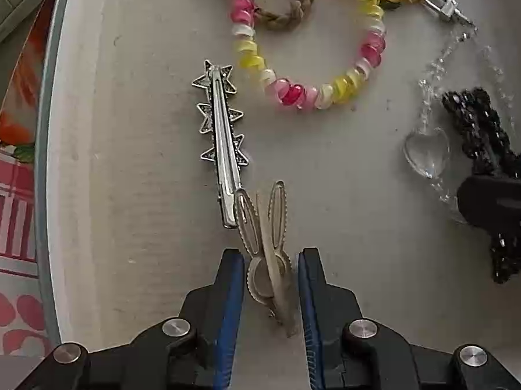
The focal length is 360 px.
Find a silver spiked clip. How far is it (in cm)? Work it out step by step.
Location: (225, 151)
Edges: (213, 65), (233, 228)
Apparent size = sqrt((233 - 213)^2 + (228 - 65)^2) = 164 px
Physical size ≈ 6.2 cm
Depth = focal length * physical size / apparent size = 360 * 6.2 / 164 = 13.6 cm
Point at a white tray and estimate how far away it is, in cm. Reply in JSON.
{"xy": [131, 231], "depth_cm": 13.1}
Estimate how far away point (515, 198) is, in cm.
10.1
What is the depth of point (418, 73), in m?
0.14
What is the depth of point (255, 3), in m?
0.14
